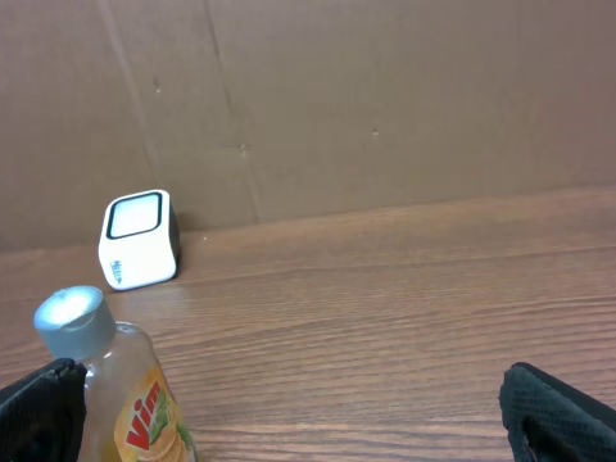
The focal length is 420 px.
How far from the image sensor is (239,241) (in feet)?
1.989

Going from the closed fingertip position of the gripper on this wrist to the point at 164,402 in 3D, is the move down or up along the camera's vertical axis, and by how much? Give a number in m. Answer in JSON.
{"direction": "down", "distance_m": 0.061}

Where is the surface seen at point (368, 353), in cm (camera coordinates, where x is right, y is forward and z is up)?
(5.2, 35.9, -10.6)

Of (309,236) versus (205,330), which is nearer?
(205,330)

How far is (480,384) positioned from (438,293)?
0.390 feet

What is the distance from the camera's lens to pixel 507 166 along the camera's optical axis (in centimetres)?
57.6

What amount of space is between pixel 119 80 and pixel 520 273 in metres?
0.573

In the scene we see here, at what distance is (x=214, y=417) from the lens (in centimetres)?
32.3

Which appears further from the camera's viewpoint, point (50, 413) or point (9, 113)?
point (9, 113)

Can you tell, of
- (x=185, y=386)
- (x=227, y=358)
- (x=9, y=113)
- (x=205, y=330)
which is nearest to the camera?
(x=185, y=386)

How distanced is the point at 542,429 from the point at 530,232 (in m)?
0.466

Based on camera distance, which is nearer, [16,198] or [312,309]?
[312,309]

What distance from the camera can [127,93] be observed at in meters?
0.593

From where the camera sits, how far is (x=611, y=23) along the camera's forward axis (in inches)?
19.26

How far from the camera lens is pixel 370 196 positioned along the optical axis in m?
0.619

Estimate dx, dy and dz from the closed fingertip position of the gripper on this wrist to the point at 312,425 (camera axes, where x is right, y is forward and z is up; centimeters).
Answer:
(0.5, 20.8, -10.7)

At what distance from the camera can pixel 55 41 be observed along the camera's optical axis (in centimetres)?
57.3

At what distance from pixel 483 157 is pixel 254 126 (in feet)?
1.056

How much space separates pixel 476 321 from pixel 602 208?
0.906 feet

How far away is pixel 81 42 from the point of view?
22.41 inches

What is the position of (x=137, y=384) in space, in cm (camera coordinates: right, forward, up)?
(-8.7, 21.1, -7.9)

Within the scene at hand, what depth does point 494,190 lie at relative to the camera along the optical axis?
23.36 inches

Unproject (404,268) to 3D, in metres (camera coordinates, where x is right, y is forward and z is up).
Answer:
(0.109, 0.469, -0.042)

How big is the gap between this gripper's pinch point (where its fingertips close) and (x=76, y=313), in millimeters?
142

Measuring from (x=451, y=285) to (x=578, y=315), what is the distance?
11.2 centimetres

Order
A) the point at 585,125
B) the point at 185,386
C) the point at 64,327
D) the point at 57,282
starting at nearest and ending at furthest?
1. the point at 64,327
2. the point at 185,386
3. the point at 585,125
4. the point at 57,282

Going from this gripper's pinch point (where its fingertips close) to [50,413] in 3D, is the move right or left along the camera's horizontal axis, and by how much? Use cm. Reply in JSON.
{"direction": "left", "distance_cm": 5.0}
